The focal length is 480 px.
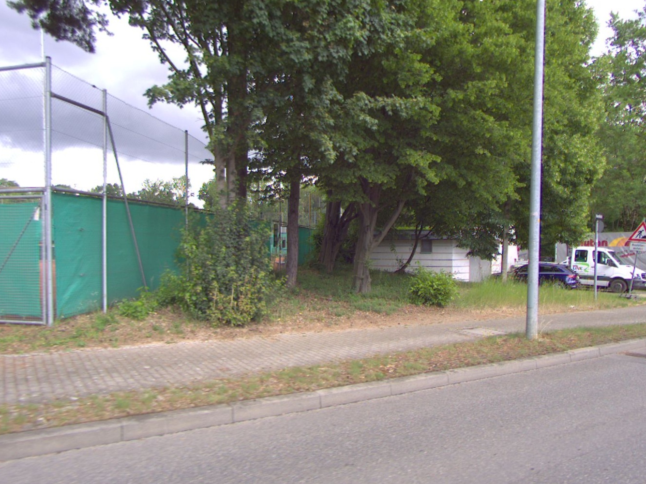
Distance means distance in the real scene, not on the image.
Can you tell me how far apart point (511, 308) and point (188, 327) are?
29.3ft

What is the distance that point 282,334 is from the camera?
779cm

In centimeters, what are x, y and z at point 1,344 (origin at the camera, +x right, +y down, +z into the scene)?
(-429, 132, 609)

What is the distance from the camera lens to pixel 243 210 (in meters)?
8.30

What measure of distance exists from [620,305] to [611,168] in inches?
726

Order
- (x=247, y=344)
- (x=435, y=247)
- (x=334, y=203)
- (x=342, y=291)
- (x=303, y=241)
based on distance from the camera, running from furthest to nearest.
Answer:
(x=435, y=247), (x=303, y=241), (x=334, y=203), (x=342, y=291), (x=247, y=344)

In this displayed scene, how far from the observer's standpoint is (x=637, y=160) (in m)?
31.2

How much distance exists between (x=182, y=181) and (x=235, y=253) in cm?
446

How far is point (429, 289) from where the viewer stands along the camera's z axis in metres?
12.0

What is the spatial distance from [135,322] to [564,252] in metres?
25.8

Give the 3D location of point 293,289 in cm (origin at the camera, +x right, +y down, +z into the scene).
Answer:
(-75, 115, 1184)

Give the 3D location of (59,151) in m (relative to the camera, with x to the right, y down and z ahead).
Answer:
(-4.21, -1.40, 7.48)

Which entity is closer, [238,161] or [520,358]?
[520,358]

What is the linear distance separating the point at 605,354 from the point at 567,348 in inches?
31.1

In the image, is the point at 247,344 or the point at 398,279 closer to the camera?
the point at 247,344

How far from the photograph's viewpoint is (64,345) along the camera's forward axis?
6198 mm

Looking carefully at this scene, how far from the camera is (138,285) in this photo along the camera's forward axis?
9.94 meters

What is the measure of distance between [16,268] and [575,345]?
30.3 ft

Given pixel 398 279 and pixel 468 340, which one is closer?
pixel 468 340

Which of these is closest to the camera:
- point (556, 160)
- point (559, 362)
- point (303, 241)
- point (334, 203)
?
point (559, 362)

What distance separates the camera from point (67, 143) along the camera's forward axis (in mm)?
7640

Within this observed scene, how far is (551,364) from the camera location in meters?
7.37

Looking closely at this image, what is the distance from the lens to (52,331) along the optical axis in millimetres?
6721
